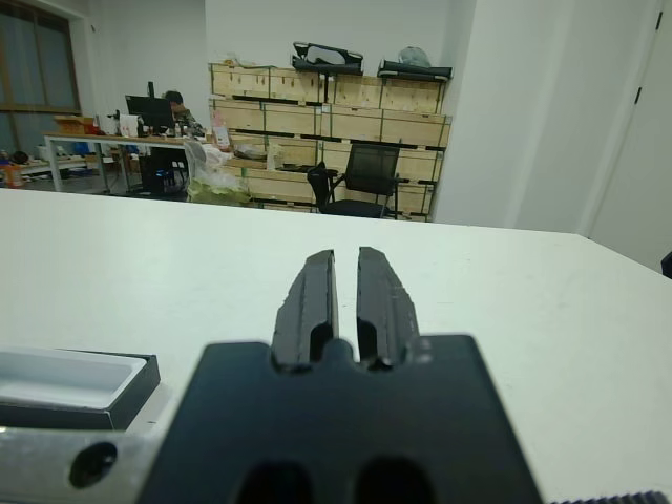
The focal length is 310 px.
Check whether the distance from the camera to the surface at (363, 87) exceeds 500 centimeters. No
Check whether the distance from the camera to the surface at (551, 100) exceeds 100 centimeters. Yes
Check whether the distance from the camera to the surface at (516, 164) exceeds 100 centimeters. Yes
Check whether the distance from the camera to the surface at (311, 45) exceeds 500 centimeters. No
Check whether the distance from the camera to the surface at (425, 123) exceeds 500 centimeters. No
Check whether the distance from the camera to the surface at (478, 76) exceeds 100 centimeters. Yes
